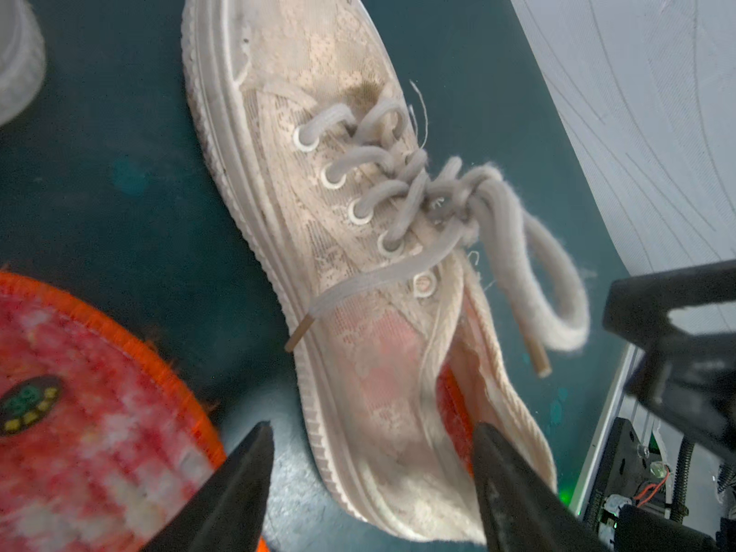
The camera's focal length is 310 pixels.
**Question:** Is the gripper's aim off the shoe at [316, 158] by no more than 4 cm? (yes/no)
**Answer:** no

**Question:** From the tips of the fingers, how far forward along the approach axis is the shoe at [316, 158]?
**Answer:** About 70 mm.

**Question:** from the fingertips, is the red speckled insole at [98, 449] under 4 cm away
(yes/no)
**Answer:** no

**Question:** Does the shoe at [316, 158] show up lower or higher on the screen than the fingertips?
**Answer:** Higher.

